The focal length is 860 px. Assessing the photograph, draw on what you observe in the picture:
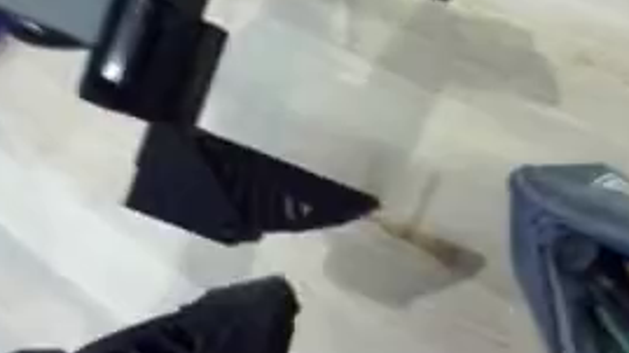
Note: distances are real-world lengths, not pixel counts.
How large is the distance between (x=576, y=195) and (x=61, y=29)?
0.228 metres

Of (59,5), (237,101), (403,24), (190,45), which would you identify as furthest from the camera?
(237,101)

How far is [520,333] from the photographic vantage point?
454mm

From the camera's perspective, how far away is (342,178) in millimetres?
547

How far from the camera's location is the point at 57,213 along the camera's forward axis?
66.2 centimetres

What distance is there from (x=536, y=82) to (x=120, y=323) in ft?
1.039

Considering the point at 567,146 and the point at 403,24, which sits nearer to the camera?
the point at 567,146

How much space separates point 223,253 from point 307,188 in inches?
8.10

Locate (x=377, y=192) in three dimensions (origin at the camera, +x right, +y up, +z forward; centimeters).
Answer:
(3.9, -1.0, 53.1)

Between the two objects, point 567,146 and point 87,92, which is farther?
point 567,146

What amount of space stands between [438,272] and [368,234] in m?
0.054

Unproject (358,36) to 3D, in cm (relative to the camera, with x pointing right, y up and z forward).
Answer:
(3.1, 9.3, 58.0)

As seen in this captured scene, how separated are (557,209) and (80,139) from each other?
0.414m

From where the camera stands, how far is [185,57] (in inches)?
15.72

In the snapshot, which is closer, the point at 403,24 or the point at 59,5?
the point at 59,5

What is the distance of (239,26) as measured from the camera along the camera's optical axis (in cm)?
63.6

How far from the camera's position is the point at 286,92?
1.951 ft

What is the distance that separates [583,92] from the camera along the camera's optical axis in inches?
19.03

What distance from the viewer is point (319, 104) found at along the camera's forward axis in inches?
22.75

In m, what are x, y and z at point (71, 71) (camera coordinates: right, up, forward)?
(-0.180, 0.079, 0.707)

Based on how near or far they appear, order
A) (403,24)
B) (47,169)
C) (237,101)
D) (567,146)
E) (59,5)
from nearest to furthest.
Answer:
1. (59,5)
2. (567,146)
3. (403,24)
4. (237,101)
5. (47,169)

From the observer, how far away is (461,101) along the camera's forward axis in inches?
20.60

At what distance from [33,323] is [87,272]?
0.054 meters
